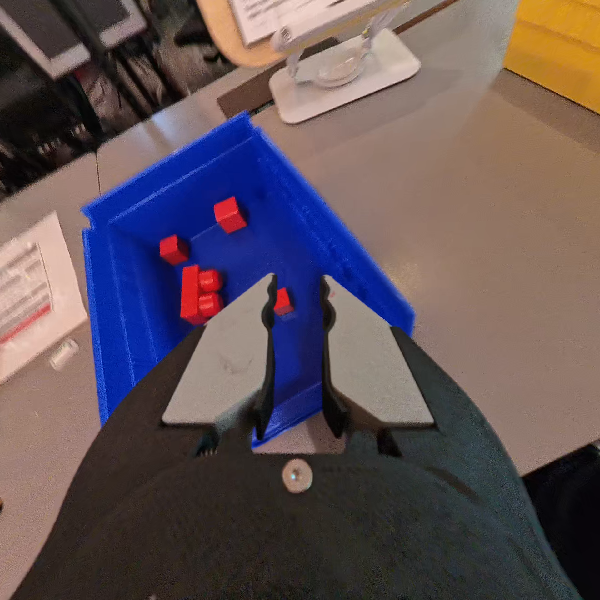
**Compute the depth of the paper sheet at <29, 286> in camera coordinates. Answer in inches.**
about 16.0 in

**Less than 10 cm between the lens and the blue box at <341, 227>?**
no

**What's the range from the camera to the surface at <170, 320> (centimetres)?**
about 29.4 cm

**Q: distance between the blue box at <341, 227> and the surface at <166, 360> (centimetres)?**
about 14.9 cm

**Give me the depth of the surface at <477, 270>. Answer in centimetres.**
about 25.4 cm

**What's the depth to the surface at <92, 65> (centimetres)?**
about 255.9 cm

